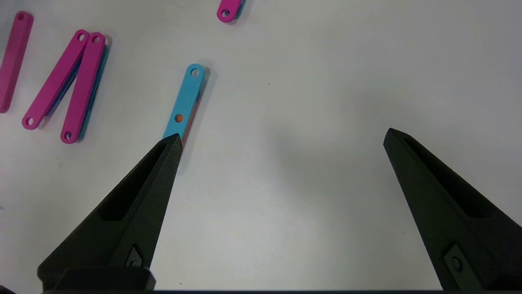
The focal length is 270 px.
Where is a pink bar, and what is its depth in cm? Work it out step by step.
Pixel: (67, 61)
Opposite edges: (27, 128), (86, 31)
Apparent size = sqrt((86 - 27)^2 + (128 - 31)^2) = 114 px
Real size ≈ 12.8 cm
Depth = focal length * real size / apparent size = 270 * 12.8 / 114 = 30.3 cm
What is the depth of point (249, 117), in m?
0.272
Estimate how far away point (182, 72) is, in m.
0.289
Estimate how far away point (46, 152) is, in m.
0.301
